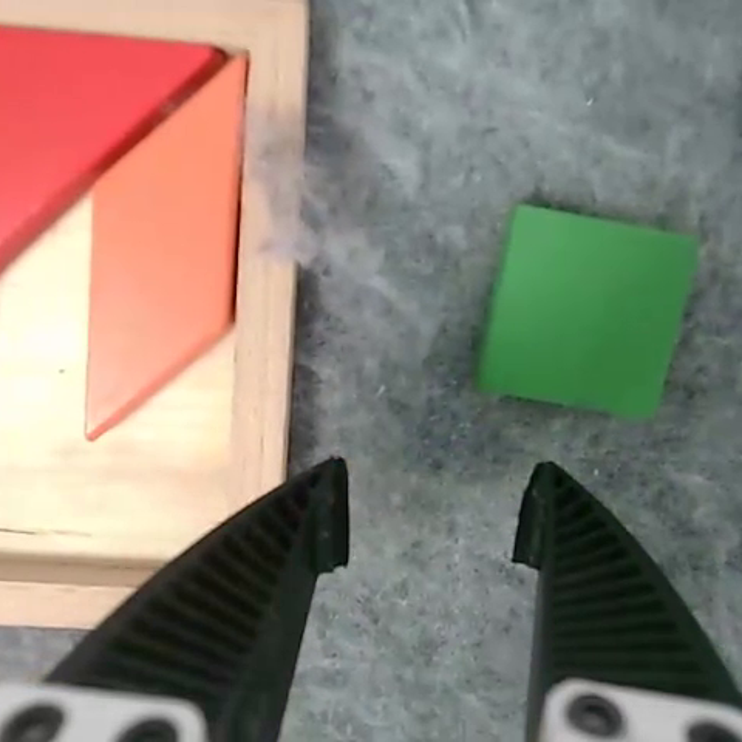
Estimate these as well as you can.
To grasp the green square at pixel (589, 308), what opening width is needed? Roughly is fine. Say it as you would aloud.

thirty-eight millimetres

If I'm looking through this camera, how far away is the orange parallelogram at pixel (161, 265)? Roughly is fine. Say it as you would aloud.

one hundred thirty-nine millimetres

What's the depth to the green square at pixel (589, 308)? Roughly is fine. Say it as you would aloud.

one hundred thirty-nine millimetres

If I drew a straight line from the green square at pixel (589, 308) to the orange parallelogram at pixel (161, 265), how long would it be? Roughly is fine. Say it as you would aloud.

eighty-five millimetres

